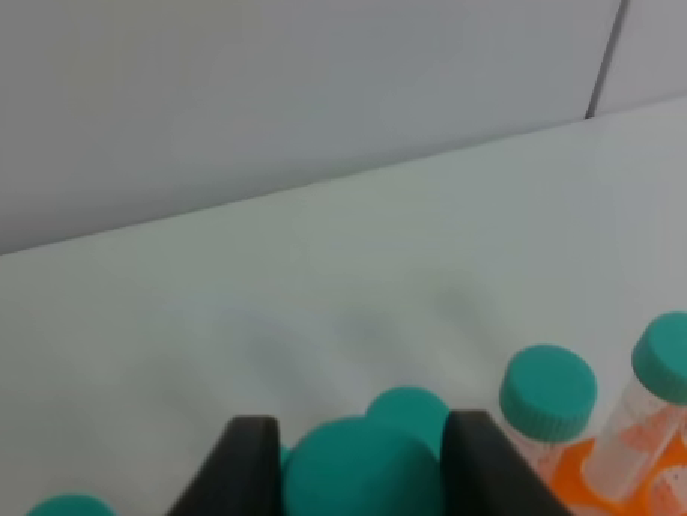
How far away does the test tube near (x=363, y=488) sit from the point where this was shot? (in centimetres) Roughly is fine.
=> 11 centimetres.
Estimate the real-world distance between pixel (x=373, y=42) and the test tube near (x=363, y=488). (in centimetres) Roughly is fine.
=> 31 centimetres.
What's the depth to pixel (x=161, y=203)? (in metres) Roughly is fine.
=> 0.41 metres.
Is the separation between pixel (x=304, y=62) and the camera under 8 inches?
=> No.
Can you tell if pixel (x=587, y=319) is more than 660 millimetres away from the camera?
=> No.
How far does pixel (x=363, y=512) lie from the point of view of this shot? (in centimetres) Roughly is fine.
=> 10 centimetres.
